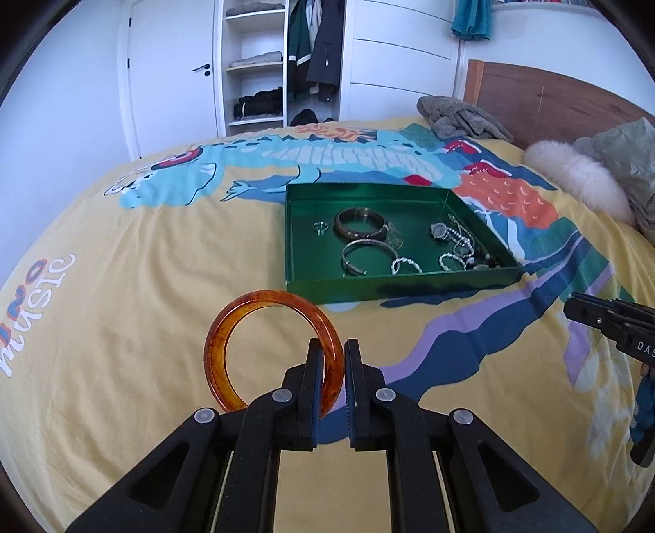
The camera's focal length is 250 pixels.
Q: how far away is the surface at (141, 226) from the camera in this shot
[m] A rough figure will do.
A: 0.34 m
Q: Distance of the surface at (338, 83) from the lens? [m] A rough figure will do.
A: 1.14 m
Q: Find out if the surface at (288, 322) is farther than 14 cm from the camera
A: yes
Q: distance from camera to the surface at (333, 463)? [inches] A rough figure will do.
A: 6 in
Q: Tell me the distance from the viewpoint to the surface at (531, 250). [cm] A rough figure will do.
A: 33 cm
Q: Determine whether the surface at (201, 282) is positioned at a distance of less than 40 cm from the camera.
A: yes
